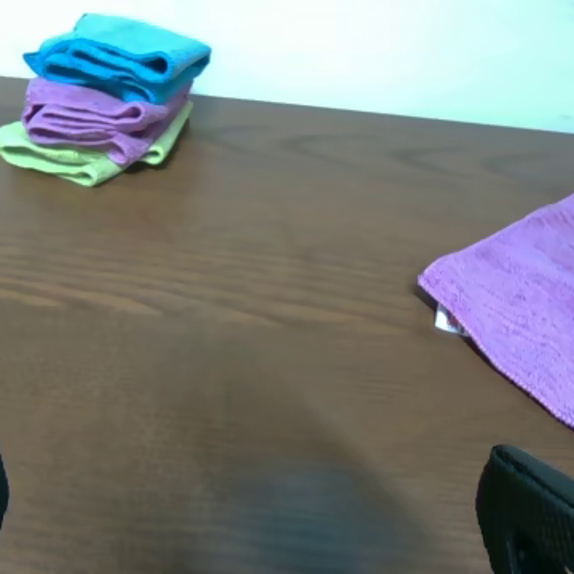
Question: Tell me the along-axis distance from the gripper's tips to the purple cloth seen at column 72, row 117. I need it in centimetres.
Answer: About 35.6 cm.

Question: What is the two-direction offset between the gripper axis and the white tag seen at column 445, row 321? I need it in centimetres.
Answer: Right by 13.9 cm / down by 10.0 cm.

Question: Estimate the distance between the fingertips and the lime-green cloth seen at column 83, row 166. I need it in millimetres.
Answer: About 372 mm.

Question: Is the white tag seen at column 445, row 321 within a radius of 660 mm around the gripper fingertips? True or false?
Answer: True.

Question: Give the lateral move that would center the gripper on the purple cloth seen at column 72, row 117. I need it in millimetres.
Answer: Left by 131 mm.

